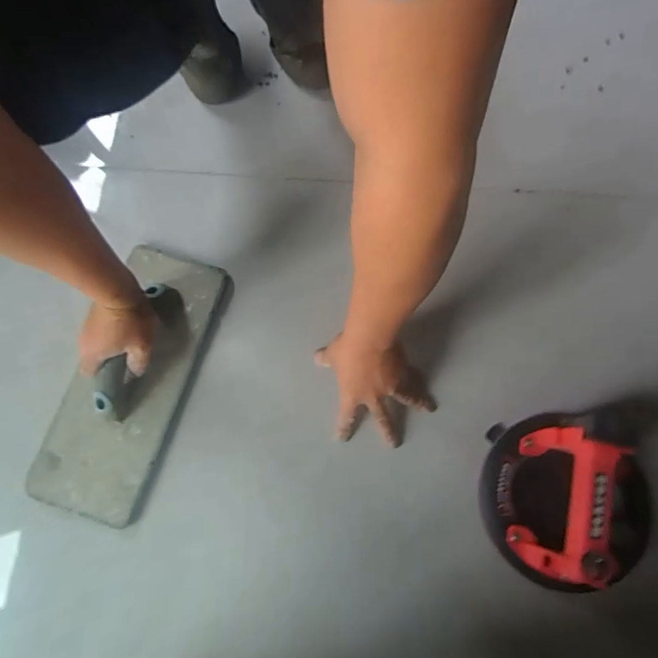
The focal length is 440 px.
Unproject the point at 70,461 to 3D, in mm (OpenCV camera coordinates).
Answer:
(-323, 166, 544)

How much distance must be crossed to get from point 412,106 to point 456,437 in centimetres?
43.1

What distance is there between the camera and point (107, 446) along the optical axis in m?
0.55

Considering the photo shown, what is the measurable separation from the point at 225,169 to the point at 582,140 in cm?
57.2

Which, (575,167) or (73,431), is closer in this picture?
(73,431)

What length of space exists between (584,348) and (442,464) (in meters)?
0.26

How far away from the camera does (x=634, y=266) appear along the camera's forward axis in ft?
2.18

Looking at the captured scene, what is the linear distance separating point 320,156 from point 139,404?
439 millimetres

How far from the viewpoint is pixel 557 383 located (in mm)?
575

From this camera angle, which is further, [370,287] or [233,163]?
[233,163]

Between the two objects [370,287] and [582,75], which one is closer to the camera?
[370,287]

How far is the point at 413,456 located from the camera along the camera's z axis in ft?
1.79

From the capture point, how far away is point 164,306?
587 millimetres

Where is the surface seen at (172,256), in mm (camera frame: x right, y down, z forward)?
(-223, -104, 620)

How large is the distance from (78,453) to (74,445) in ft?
0.04

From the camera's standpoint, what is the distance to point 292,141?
0.67m

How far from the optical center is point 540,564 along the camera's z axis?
487 mm

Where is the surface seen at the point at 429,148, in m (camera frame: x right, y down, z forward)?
(0.055, -0.098, 0.235)

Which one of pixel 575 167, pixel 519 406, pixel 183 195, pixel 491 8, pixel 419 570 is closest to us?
pixel 491 8

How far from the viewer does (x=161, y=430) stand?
1.815ft

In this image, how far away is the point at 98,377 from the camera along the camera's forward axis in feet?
1.67

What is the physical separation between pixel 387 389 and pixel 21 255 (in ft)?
1.22

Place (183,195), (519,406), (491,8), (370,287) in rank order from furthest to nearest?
(183,195) > (519,406) > (370,287) > (491,8)
